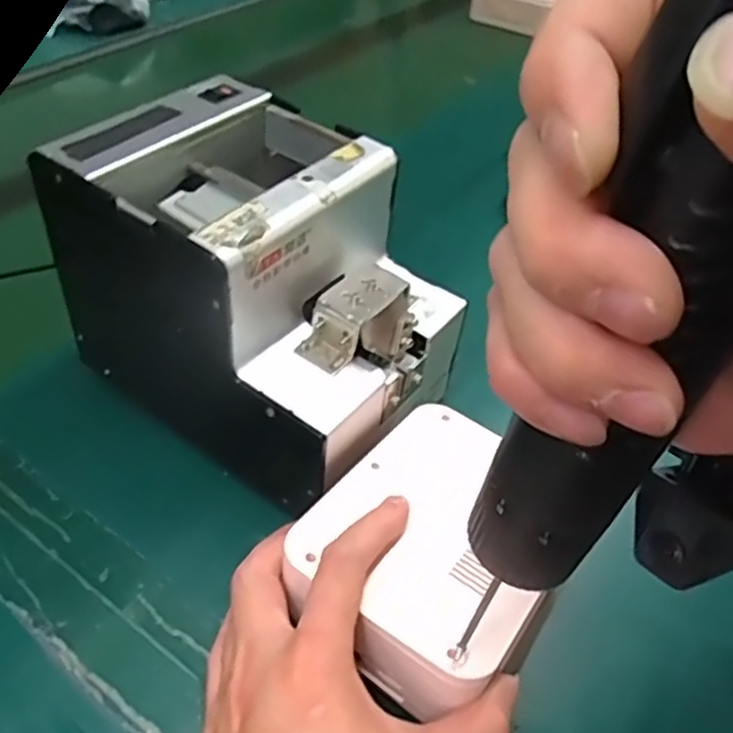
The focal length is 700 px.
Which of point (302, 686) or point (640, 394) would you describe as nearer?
point (640, 394)

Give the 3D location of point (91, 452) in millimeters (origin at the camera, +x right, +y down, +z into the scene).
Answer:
(-150, 47, 384)

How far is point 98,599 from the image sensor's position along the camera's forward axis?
12.89 inches

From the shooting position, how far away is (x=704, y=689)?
0.32 meters

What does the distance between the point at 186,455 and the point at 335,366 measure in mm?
107

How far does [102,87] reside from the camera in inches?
34.81

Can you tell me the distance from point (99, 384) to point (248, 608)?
19.0 centimetres

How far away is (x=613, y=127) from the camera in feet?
0.38

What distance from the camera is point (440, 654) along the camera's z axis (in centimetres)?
26.0

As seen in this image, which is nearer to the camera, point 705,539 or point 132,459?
point 705,539

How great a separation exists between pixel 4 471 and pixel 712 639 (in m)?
0.36

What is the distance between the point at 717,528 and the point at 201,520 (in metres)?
0.25

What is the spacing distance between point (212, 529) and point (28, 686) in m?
0.10

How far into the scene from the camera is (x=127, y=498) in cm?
36.6

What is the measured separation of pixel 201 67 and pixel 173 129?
820 mm

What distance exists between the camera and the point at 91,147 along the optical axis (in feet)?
1.06

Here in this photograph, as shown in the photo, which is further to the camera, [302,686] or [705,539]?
[302,686]

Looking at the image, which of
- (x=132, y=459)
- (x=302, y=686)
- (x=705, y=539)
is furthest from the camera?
(x=132, y=459)

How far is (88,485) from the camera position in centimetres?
37.0

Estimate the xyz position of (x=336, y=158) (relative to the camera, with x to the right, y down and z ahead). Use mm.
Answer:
(-14, -100, 339)

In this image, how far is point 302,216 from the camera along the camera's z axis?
311 millimetres

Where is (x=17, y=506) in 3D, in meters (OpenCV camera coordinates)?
(-0.178, 0.071, 0.358)

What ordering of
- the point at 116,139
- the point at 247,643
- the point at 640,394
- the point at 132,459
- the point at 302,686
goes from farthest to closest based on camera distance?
the point at 132,459
the point at 116,139
the point at 247,643
the point at 302,686
the point at 640,394
